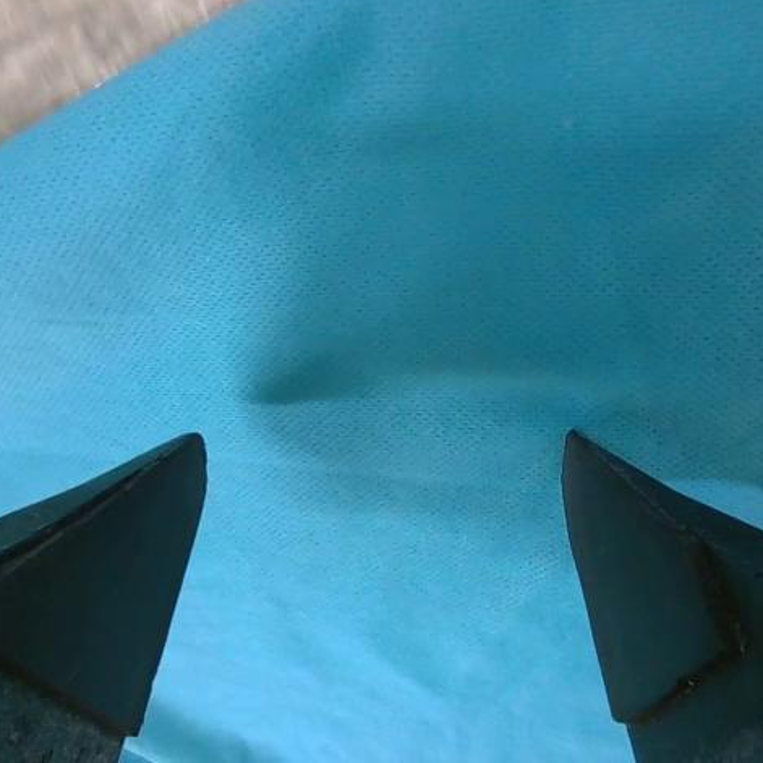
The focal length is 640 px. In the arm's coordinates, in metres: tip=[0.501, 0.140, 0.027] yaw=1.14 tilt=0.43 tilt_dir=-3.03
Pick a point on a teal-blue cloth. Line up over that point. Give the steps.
Teal-blue cloth: pixel (378, 237)
Spot straight below the gripper: (391, 427)
Offset right in the picture ~ -0.002 m
Offset up in the picture ~ 0.049 m
Picture right, in the arm's axes = (cos(yaw), sin(yaw)) = (cos(1.14), sin(1.14)) = (0.418, 0.909)
Picture up, in the arm's axes = (-sin(yaw), cos(yaw)) = (-0.909, 0.418)
Move = offset right * picture right + offset up * picture up = -0.002 * (0.418, 0.909) + 0.049 * (-0.909, 0.418) = (-0.045, 0.019) m
New position = tip + move = (0.501, 0.140) + (-0.045, 0.019) = (0.456, 0.159) m
Distance to move = sqrt((-0.045)**2 + 0.019**2) = 0.049 m
Lined up before the move (within 0.02 m)? 0.049 >= 0.02, so no
